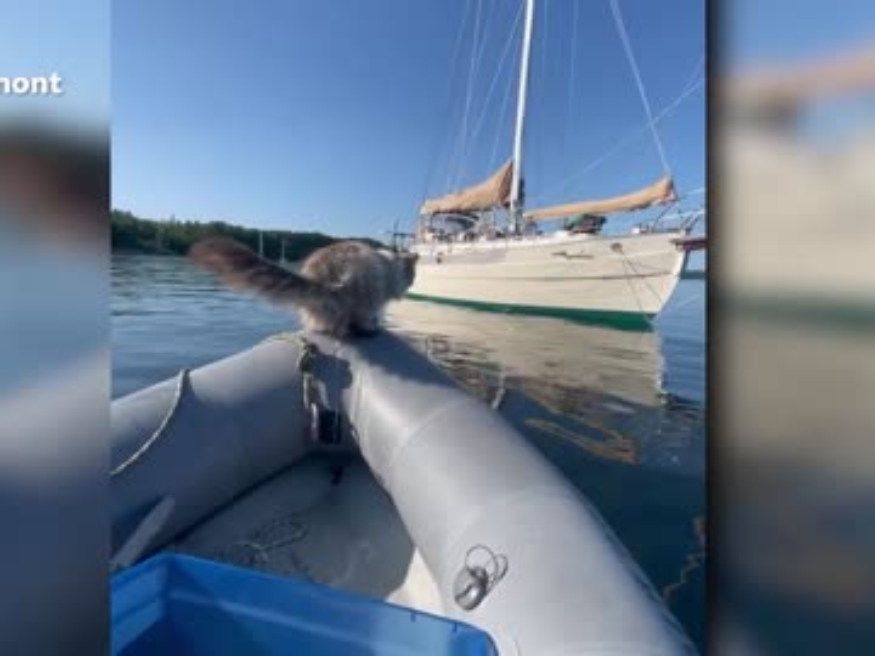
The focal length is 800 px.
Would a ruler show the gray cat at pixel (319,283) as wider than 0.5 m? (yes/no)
No.
